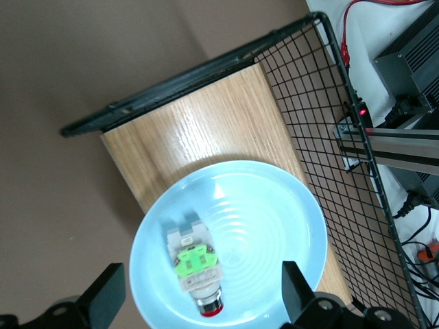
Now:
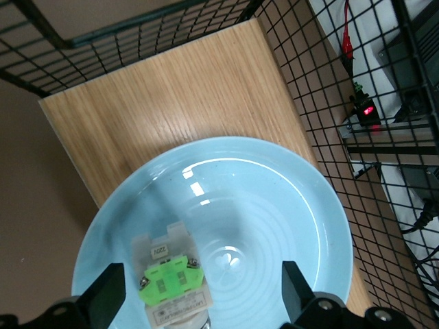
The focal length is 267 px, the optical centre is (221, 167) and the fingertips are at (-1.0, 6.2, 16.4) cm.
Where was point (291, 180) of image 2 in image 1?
[283, 189]
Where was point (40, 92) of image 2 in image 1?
[103, 129]
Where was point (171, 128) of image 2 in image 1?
[193, 151]
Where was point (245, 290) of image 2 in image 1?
[247, 267]
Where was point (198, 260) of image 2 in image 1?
[213, 246]
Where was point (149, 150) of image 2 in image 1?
[177, 167]
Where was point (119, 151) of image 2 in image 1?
[156, 169]
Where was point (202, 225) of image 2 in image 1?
[216, 221]
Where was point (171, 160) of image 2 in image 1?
[194, 177]
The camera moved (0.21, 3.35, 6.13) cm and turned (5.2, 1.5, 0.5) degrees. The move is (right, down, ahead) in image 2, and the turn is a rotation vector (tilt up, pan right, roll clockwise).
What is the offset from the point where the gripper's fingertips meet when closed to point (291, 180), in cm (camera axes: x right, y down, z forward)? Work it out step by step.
In image 1: (283, 189)
Lens distortion: small
With the camera's turn undone = (283, 189) rotated by (-5.2, -1.5, -0.5) degrees = (277, 213)
Disparity in y = 213 - 180 = 33 px
Pixels from centre = 213 - 167 = 46 px
Depth = (focal length · move down - pixels from centre · move ahead) / disparity = (267 · 3.35 - 46 · 6.13) / 33 = (894.45 - 281.98) / 33 = 612.47 / 33 = 18.6 cm
Right of the camera = (x - centre x) · depth / focal length = (291 - 221) · 18.6 / 267 = 4.9 cm
Down from the camera = (y - centre y) · depth / focal length = (180 - 167) · 18.6 / 267 = 0.9 cm
From the fingertips = (right, down, depth) - fingertips = (4.9, 0.9, 18.6) - (-1.0, 6.2, 16.4) = (5.9, -5.3, 2.2) cm
Between the fingers? no
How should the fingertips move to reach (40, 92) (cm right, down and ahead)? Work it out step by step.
In image 1: (103, 129)
Lens distortion: small
With the camera's turn undone = (103, 129) rotated by (-5.2, -1.5, -0.5) degrees = (95, 154)
Disparity in y = 154 - 92 = 62 px
Pixels from centre = 154 - 167 = -13 px
Depth = (focal length · move down - pixels from centre · move ahead) / disparity = (267 · 3.35 - (-13) · 6.13) / 62 = (894.45 - (-79.69)) / 62 = 974.14 / 62 = 15.7 cm
Right of the camera ≈ -10.8 cm
Down from the camera ≈ -4.5 cm
From the fingertips = (right, down, depth) - fingertips = (-10.8, -4.5, 15.7) - (-1.0, 6.2, 16.4) = (-9.8, -10.7, -0.7) cm
Between the fingers? no
